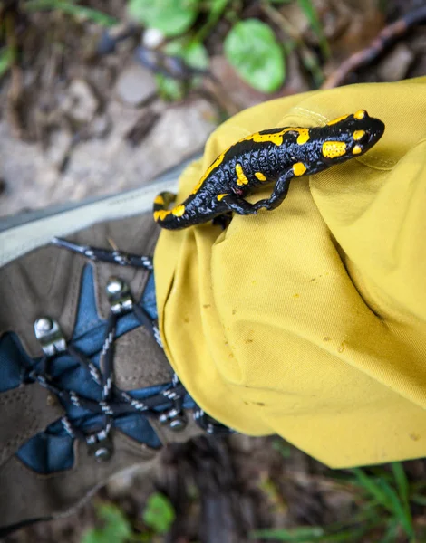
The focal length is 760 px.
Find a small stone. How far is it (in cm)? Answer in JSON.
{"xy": [135, 85], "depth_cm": 63.2}
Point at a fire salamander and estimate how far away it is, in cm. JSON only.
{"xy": [268, 167], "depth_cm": 36.4}
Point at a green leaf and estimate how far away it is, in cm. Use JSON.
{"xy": [256, 54], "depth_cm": 59.2}
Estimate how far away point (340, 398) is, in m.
0.337
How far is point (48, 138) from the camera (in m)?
0.642
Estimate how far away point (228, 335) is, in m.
0.343
